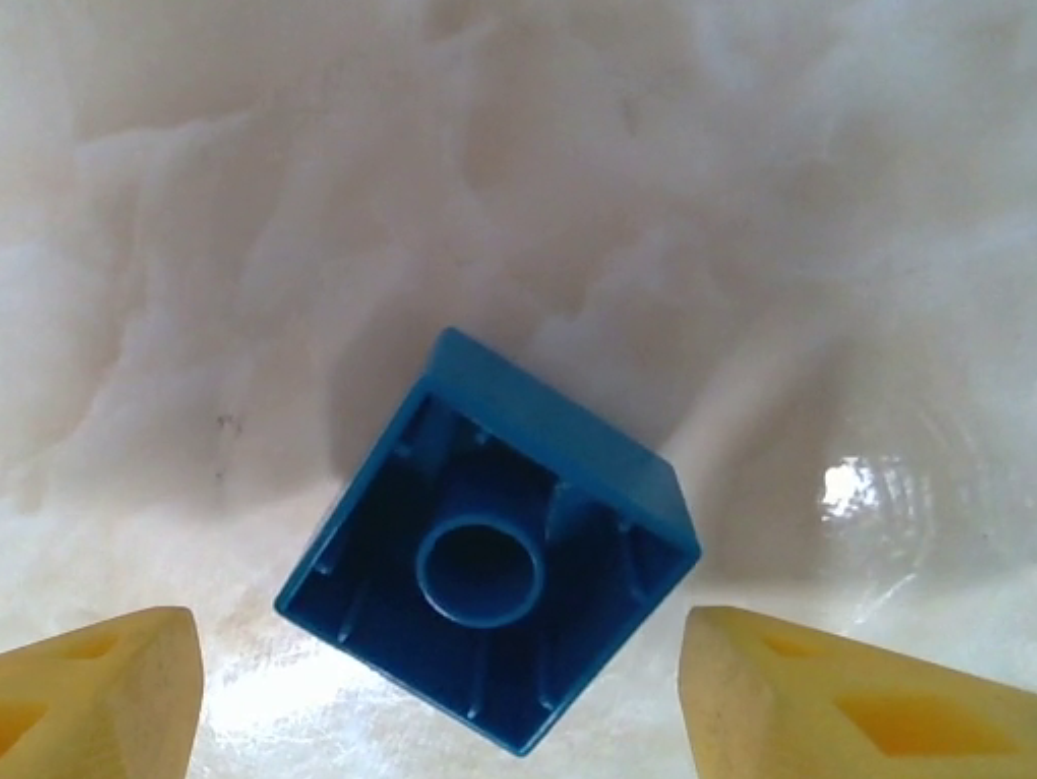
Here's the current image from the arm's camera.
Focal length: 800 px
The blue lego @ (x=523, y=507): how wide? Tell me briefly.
To grasp the blue lego @ (x=523, y=507), the gripper must open about 31 mm.
